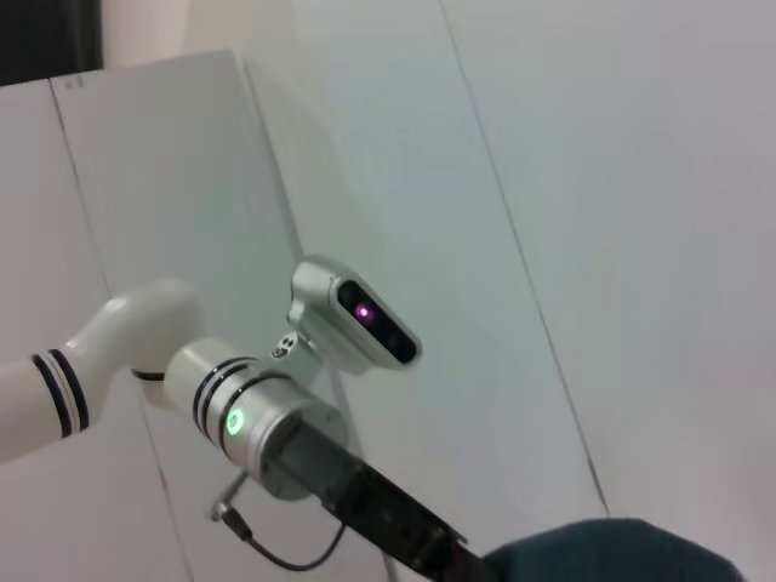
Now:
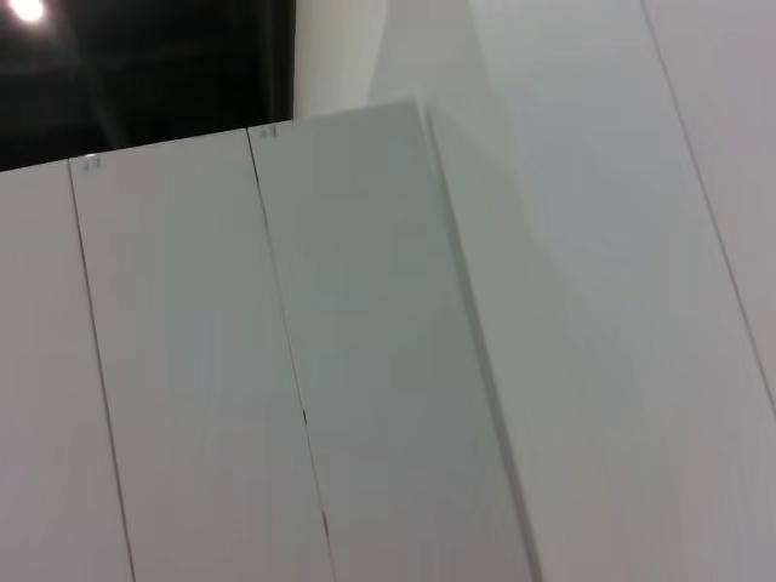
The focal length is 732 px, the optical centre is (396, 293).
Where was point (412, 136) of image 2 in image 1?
[231, 86]
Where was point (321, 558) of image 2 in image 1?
[166, 513]
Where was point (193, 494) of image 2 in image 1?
[22, 465]
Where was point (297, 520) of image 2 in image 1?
[138, 480]
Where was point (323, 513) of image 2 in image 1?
[164, 470]
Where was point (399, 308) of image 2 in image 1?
[230, 262]
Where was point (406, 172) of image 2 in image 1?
[228, 124]
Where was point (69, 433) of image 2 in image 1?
out of view
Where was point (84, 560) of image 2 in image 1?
out of view
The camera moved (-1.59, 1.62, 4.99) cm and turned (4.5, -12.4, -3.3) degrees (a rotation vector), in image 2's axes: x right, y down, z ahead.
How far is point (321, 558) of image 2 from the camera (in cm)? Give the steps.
Same point in image 1: (166, 513)
Lens distortion: small
With the camera's turn undone = (166, 513) rotated by (-4.5, 12.4, 3.3) degrees = (314, 557)
Parallax in x = 314 - 321 = -7 px, too small to triangulate
Estimated depth ≈ 146.4 cm
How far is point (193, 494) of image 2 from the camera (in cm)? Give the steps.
Same point in image 1: (22, 465)
Lens distortion: small
With the camera's turn undone = (22, 465) rotated by (-4.5, 12.4, 3.3) degrees = (189, 494)
Parallax in x = 189 - 193 = -4 px, too small to triangulate
Estimated depth ≈ 148.3 cm
